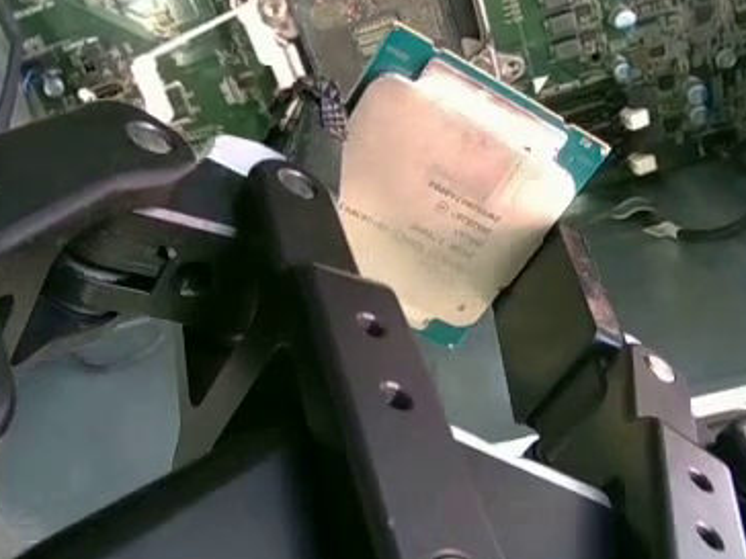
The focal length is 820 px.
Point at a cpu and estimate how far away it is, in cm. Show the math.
Position in the image: (456, 205)
Endpoints: (341, 132), (536, 249)
Apparent size = √((536 - 341)² + (249 - 132)²) = 227 px
Actual size ≈ 4.4 cm
Depth = focal length × actual size / apparent size = 820 × 4.4 / 227 = 15.9 cm
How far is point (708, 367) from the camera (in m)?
0.239
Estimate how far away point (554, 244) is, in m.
0.153
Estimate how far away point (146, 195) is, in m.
0.102
